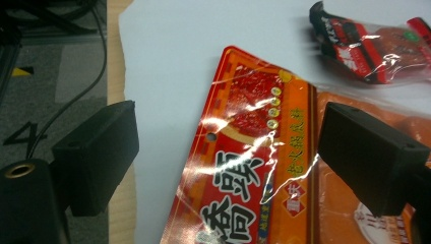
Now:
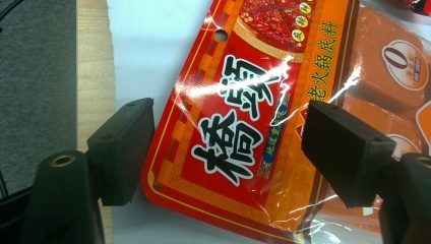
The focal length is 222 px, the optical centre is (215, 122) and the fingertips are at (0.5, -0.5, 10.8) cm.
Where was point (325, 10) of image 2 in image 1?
[291, 100]
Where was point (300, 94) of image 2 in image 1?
[281, 172]
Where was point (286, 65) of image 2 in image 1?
[266, 150]
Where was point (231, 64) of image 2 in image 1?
[221, 158]
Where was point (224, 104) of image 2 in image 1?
[219, 192]
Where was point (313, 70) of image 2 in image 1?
[289, 150]
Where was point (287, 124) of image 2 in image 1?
[275, 200]
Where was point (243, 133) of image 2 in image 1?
[238, 214]
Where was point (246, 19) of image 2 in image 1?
[229, 120]
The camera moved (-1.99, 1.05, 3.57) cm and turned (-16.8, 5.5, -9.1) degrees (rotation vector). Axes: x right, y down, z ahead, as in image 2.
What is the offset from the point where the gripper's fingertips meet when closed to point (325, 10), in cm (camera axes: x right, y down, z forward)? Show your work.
Same point in image 1: (291, 100)
Lens distortion: small
Without the rotation = (291, 100) rotated by (16.8, -5.5, 9.1) degrees = (280, 44)
Shift in x = 280 - 325 = -45 px
Pixels from centre = 280 - 215 = 65 px
Depth = (focal length * move right - pixels from centre * move ahead) / shift = (222 * (-1.99) - 65 * 3.57) / (-45) = (-441.78 - 232.05) / (-45) = -673.83 / (-45) = 15.0 cm
Right of the camera ≈ 7.6 cm
Down from the camera ≈ -7.7 cm
From the fingertips = (right, down, depth) - fingertips = (7.6, -7.7, 15.0) - (0.5, -0.5, 10.8) = (7.1, -7.2, 4.2) cm
Is that point where the fingertips would close? no
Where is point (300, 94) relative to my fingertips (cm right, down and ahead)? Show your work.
Same point in image 1: (281, 172)
Lens distortion: small
Without the rotation = (281, 172) rotated by (16.8, -5.5, 9.1) degrees = (254, 114)
Shift in x = 254 - 300 = -46 px
Pixels from centre = 254 - 215 = 39 px
Depth = (focal length * move right - pixels from centre * move ahead) / shift = (222 * (-1.99) - 39 * 3.57) / (-46) = (-441.78 - 139.23) / (-46) = -581.01 / (-46) = 12.6 cm
Right of the camera = (x - centre x) * depth / focal length = (300 - 215) * 12.6 / 222 = 4.8 cm
Down from the camera = (y - centre y) * depth / focal length = (94 - 122) * 12.6 / 222 = -1.6 cm
From the fingertips = (right, down, depth) - fingertips = (4.8, -1.6, 12.6) - (0.5, -0.5, 10.8) = (4.3, -1.1, 1.8) cm
Is that point where the fingertips would close? no
